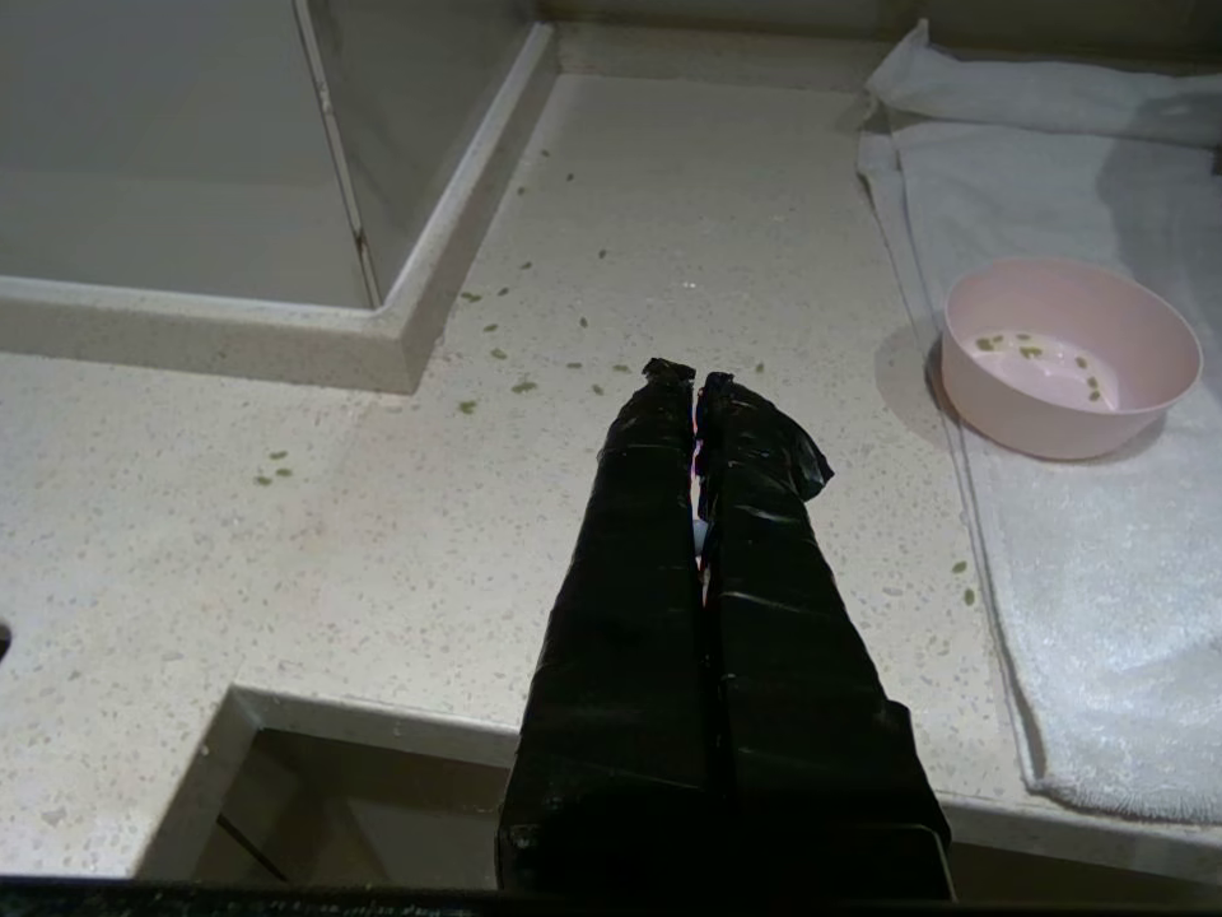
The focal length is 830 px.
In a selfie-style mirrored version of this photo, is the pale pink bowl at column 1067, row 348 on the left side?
yes
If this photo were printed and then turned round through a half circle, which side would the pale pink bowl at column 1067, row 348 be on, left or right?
left
